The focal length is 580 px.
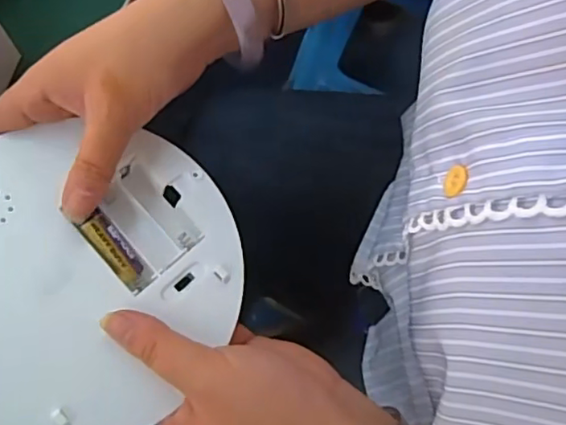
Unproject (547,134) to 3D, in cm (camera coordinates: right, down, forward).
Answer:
(8.7, -2.6, 19.9)

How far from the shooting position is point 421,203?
9.59 inches

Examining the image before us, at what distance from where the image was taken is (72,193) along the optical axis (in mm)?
257

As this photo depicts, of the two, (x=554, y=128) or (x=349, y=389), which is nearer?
(x=554, y=128)

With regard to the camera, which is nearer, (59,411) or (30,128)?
(59,411)

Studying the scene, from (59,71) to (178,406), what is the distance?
162 millimetres

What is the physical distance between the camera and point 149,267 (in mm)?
279

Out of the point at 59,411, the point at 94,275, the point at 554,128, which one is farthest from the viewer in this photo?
the point at 94,275

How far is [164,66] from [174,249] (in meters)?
0.090

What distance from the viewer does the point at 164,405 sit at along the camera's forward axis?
0.837ft

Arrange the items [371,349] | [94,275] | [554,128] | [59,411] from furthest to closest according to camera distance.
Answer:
[371,349], [94,275], [59,411], [554,128]

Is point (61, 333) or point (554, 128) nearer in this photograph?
point (554, 128)

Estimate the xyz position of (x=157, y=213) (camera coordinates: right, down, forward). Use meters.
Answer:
(-0.066, 0.000, 0.300)

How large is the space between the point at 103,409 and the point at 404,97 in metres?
0.402

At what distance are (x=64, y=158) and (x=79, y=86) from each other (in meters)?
0.042

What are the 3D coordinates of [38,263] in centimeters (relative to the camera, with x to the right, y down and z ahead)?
(-11.3, 2.4, 25.9)

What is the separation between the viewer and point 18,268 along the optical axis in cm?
25.6

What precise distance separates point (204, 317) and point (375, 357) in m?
0.181

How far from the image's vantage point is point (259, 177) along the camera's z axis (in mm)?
544

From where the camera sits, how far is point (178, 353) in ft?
0.811

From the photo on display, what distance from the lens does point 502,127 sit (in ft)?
0.693

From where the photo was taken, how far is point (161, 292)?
0.274 meters

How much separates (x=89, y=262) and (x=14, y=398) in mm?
65
